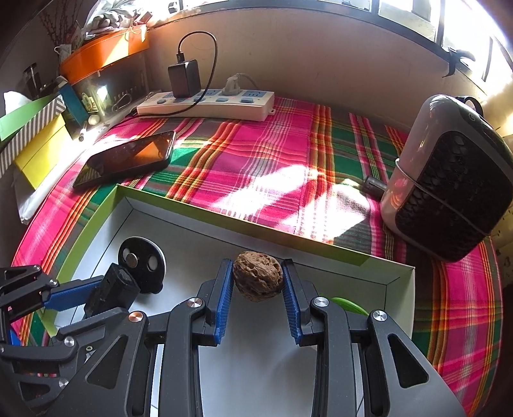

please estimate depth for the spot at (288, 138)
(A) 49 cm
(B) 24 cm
B
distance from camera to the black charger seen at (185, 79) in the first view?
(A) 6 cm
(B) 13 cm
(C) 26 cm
C
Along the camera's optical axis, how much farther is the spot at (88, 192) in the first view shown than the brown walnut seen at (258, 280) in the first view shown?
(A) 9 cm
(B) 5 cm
A
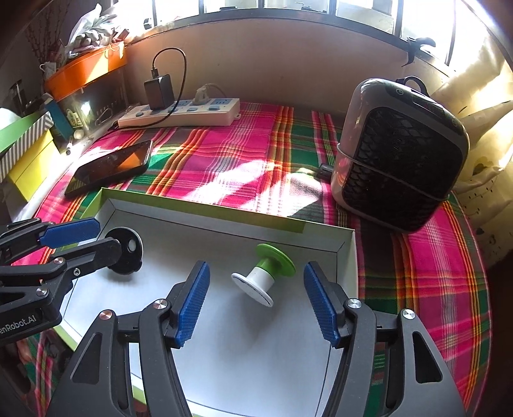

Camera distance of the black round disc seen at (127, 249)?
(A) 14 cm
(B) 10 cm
A
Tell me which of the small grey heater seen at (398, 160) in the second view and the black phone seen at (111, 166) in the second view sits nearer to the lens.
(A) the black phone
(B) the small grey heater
B
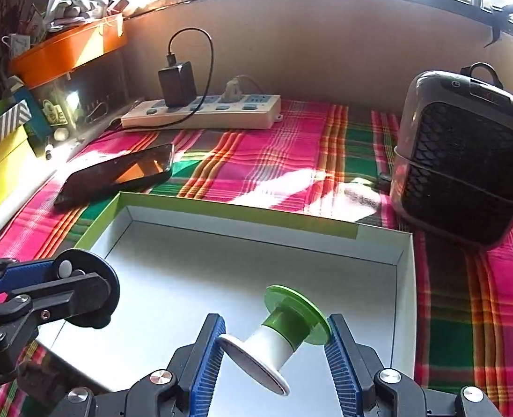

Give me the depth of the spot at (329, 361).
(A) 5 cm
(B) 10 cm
B
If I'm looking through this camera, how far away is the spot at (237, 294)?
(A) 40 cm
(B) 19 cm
B
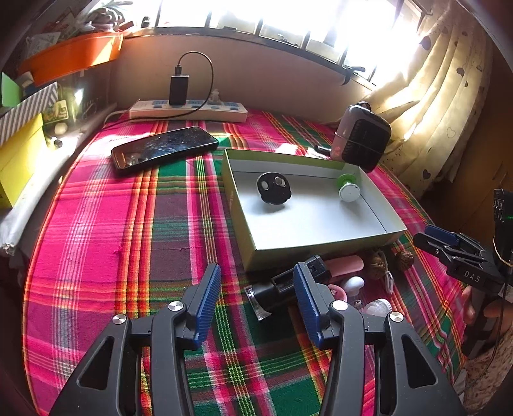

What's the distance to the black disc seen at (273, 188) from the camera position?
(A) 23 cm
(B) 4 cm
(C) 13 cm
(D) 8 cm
A
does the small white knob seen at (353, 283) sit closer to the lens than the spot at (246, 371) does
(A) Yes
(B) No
B
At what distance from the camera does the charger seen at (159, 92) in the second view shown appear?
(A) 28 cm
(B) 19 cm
A
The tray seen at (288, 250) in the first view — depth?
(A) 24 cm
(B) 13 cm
B
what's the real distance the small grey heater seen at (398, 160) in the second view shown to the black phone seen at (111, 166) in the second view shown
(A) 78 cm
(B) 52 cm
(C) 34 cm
C
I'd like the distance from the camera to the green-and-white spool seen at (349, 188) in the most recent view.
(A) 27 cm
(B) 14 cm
A
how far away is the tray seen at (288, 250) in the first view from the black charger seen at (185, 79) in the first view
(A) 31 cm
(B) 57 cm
A
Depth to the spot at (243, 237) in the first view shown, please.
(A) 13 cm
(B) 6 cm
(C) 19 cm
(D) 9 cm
A
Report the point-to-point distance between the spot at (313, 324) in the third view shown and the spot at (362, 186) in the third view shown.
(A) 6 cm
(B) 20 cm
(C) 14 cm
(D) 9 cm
B
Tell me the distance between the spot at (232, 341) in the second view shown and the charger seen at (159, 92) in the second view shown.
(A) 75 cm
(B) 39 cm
B
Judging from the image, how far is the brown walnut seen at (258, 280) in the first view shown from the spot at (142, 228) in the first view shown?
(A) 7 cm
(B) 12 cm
B
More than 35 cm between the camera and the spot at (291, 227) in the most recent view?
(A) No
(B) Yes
A
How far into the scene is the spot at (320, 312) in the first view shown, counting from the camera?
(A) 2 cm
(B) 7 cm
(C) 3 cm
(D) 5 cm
B
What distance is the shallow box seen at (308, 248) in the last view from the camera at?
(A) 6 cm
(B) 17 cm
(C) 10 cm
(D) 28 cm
B
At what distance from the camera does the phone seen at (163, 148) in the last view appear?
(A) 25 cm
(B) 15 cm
A
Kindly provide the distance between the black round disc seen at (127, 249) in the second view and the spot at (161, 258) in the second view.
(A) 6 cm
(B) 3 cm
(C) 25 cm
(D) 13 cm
B
